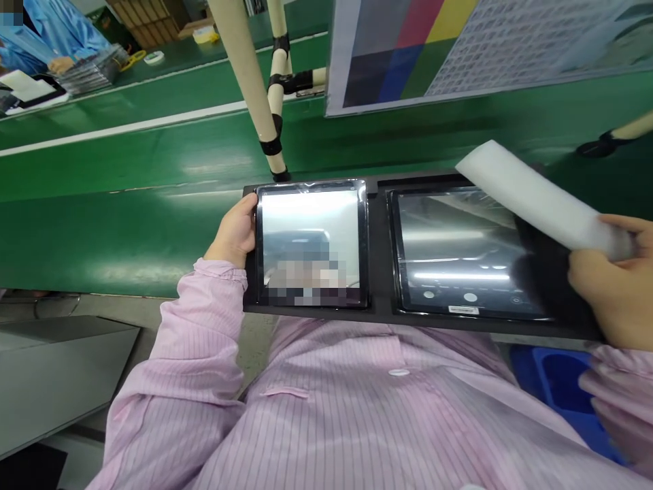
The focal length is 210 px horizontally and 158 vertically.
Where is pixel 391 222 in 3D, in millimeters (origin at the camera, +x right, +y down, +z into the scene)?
(95, -48, 374)

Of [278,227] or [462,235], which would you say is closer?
[278,227]

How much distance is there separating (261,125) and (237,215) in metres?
0.167

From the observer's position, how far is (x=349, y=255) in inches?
12.74

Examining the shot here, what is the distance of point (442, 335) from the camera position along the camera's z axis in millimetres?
412

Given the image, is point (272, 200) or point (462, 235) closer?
point (272, 200)

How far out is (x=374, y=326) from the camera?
369 mm

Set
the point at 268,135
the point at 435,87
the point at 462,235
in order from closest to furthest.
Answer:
the point at 435,87, the point at 268,135, the point at 462,235

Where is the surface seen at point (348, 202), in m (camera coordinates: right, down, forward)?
(0.028, -0.080, 0.321)

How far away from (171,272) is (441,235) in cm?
47.1

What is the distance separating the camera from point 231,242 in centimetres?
28.6

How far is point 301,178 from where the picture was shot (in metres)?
0.429

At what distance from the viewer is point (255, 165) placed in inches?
17.98

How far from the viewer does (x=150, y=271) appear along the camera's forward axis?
1.173ft

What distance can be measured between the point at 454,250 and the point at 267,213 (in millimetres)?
271

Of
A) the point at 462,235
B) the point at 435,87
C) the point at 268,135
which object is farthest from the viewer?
the point at 462,235

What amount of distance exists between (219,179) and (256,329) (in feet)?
3.167

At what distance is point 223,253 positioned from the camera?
0.281 meters

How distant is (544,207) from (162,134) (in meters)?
0.776

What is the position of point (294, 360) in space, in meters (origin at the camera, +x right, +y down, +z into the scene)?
(-0.040, 0.186, 0.263)

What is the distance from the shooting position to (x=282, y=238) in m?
0.317

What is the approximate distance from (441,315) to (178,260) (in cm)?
44.4
